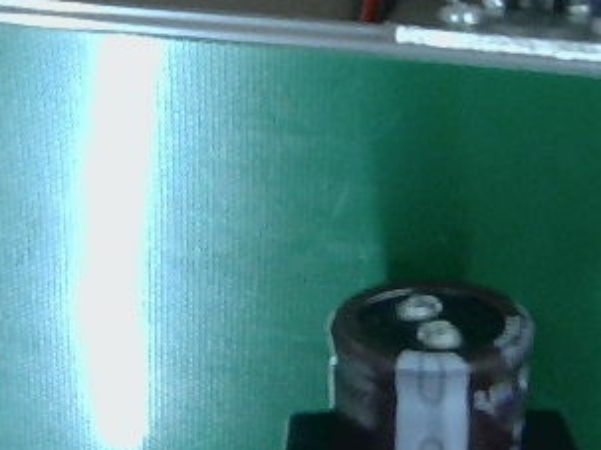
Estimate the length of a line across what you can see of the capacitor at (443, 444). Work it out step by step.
True size ≈ 2.7 cm
Edge pixels: (336, 444), (520, 444)
Size in pixels = 520 - 336 = 184 px
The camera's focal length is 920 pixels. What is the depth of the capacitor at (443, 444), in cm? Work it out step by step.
Distance from the camera = focal length × true size / size in pixels = 920 × 2.7 / 184 = 13.5 cm
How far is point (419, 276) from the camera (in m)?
0.154
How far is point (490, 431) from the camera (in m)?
0.129
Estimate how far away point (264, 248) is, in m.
0.157
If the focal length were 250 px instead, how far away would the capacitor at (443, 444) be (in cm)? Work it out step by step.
Distance from the camera = focal length × true size / size in pixels = 250 × 2.7 / 184 = 3.7 cm
